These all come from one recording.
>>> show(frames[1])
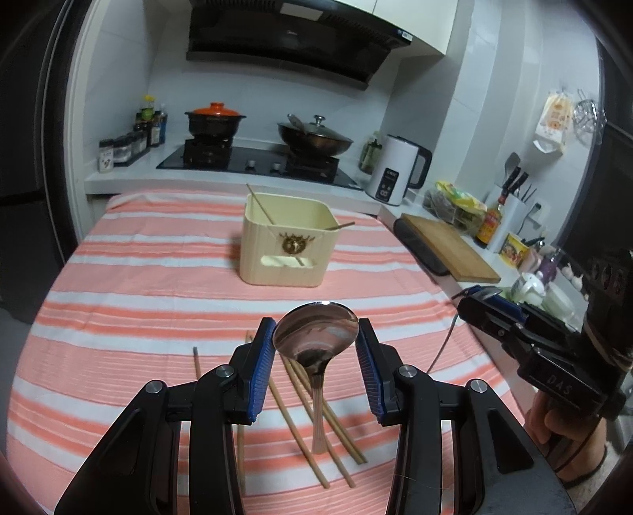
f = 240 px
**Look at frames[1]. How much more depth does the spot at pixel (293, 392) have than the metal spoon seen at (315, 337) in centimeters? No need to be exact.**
The gap is 18 cm.

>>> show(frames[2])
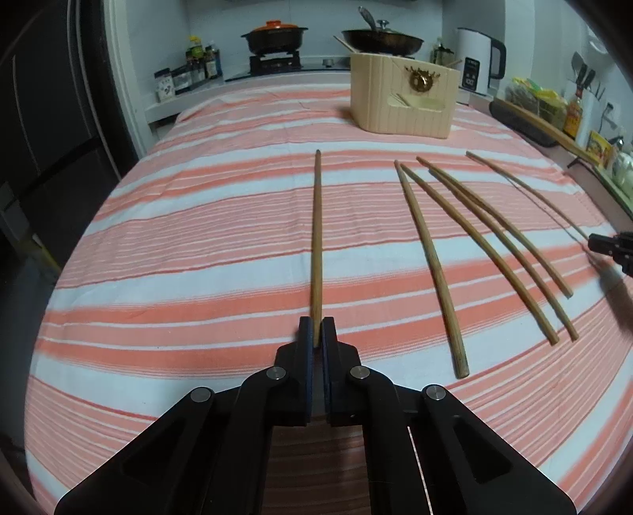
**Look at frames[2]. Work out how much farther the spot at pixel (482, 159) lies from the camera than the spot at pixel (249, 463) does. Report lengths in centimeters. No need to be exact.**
The spot at pixel (482, 159) is farther by 24 cm.

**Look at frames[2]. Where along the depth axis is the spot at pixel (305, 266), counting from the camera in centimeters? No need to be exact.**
Depth: 16 cm.

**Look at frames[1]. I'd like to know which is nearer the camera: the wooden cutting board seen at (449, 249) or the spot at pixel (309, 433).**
The spot at pixel (309, 433) is the nearer one.

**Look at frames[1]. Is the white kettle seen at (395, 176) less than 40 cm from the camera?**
No.

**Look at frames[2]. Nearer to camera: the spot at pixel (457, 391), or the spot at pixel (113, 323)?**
The spot at pixel (457, 391), it seems.

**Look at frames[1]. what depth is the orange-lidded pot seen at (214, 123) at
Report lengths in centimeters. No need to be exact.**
The depth is 73 cm.

